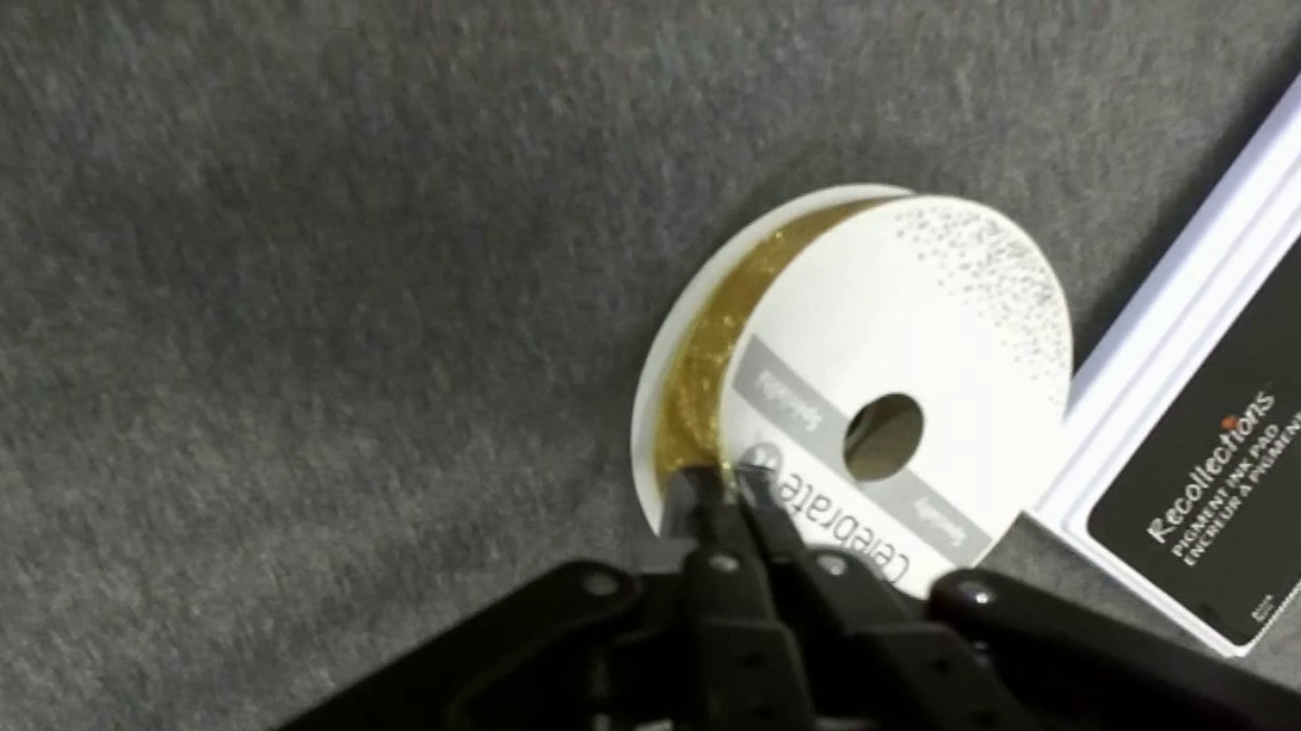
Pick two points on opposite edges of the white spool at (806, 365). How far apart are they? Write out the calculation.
Real span ≈ 9.1 cm
Endpoints: (661, 330), (1061, 427)
Apparent span = √((1061 - 661)² + (427 - 330)²) = 412 px
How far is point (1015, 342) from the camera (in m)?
0.183
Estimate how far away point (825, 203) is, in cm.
18.5
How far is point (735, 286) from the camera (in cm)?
17.2
